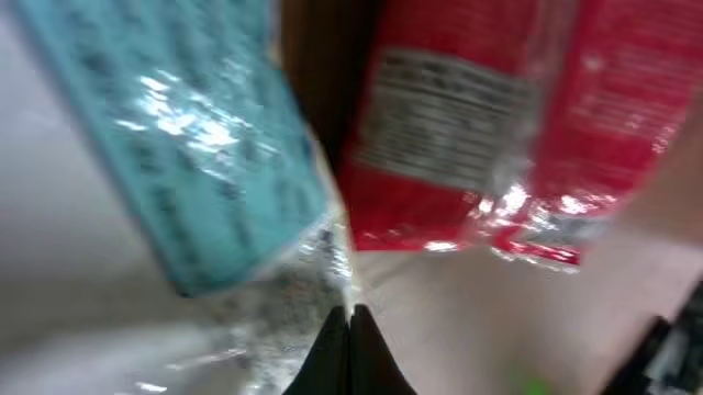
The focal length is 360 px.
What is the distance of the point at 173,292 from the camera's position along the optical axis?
9.0 centimetres

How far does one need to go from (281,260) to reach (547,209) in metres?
0.078

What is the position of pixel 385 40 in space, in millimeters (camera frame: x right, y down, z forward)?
(8, -40, 89)

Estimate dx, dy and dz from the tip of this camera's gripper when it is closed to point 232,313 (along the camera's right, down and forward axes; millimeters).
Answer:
(-33, -1, 5)

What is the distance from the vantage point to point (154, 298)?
8.8 centimetres

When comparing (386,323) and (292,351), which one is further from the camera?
(386,323)

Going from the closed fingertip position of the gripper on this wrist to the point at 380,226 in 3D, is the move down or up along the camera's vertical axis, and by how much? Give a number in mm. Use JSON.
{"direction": "up", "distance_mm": 26}

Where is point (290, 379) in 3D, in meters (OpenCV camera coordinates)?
(-0.020, 0.058, 0.114)

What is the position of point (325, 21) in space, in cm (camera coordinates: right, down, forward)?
(-0.7, -4.8, 9.6)

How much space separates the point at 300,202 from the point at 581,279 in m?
0.238

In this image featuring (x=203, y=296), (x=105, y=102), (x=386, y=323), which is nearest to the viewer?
(x=105, y=102)

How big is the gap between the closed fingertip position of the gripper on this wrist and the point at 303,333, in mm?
24

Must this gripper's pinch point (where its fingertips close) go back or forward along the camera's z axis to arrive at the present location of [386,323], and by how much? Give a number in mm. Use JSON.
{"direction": "forward", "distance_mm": 45}

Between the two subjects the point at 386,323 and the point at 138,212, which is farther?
the point at 386,323

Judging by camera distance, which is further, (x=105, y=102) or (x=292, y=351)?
(x=292, y=351)

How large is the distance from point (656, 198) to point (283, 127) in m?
0.355

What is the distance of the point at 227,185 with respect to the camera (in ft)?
0.290

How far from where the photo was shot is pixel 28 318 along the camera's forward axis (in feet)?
0.247

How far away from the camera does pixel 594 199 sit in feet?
0.338

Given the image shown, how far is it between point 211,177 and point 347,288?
2.20 inches

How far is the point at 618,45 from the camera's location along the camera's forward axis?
0.091 meters

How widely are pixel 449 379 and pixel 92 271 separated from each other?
0.162m

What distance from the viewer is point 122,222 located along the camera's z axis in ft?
0.263

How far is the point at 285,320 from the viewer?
108mm

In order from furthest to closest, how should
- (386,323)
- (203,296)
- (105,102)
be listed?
(386,323) > (203,296) > (105,102)

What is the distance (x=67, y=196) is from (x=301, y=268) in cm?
5.8

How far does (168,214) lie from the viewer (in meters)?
0.084
